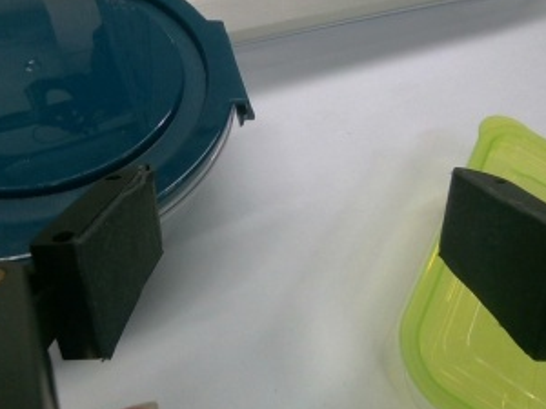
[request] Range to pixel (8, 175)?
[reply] 12 centimeters
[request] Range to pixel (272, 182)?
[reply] 22 centimeters
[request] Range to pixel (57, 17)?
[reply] 16 centimeters
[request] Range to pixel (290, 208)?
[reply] 21 centimeters
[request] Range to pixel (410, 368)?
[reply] 13 centimeters
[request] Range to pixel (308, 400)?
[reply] 17 centimeters
